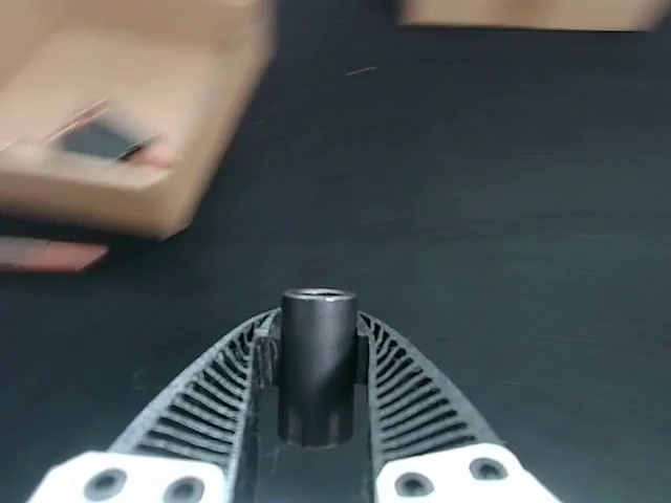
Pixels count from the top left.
Looking through the camera, the black sleeve seen at (318, 368) is about 4.6 inches away.
Point (353, 107) has a depth from the camera of 13.0 inches.
The range from the camera to point (187, 154) is 9.8 inches.
Measured point to point, point (620, 64) and the black sleeve seen at (318, 368) are 14.5 inches apart.
Between point (236, 257) and point (606, 115), the one closer to the camera is point (236, 257).
Straight-line distance, point (606, 115) to point (236, 257): 10.5 inches.
Of point (391, 391) and point (130, 401), the lower depth value goes to point (391, 391).
Point (620, 64) is at a depth of 14.2 inches.
